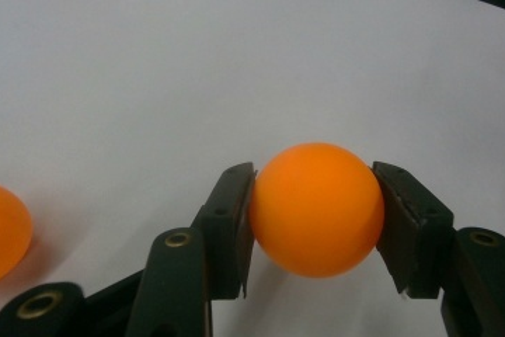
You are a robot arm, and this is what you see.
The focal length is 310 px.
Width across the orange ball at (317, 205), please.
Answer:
Looks like 33 millimetres.
